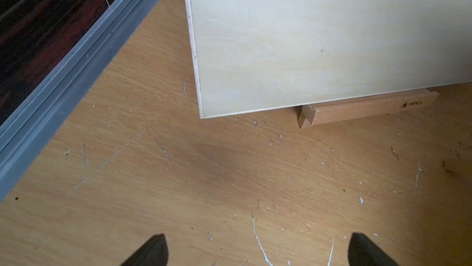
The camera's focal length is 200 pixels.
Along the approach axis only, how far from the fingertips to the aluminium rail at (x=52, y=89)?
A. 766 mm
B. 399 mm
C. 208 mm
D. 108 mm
C

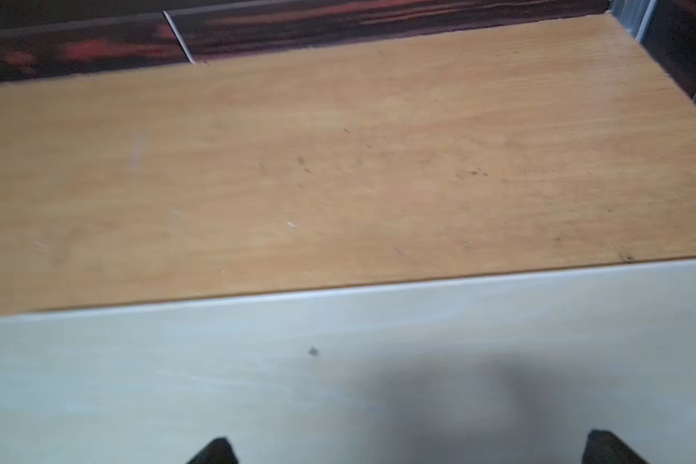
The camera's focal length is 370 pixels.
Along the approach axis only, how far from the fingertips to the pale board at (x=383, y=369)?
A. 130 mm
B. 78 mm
B

